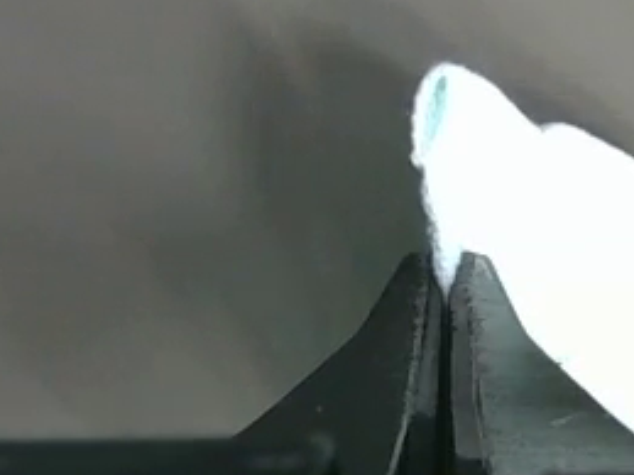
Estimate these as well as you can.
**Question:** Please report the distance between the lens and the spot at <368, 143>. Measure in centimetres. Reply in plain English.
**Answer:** The camera sees the spot at <368, 143> at a depth of 15.6 centimetres.

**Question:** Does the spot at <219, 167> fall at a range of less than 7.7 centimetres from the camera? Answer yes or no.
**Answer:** No

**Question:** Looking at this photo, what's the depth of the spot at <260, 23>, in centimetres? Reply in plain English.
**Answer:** The spot at <260, 23> has a depth from the camera of 14.0 centimetres.

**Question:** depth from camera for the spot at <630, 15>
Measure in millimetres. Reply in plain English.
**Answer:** Along the camera's viewing axis, the spot at <630, 15> is 171 millimetres out.

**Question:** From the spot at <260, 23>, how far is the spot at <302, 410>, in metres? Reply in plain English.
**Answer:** The segment joining the spot at <260, 23> and the spot at <302, 410> has a length of 0.070 metres.

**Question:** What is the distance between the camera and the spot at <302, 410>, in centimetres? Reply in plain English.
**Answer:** In this image, the depth of the spot at <302, 410> is roughly 9.0 centimetres.

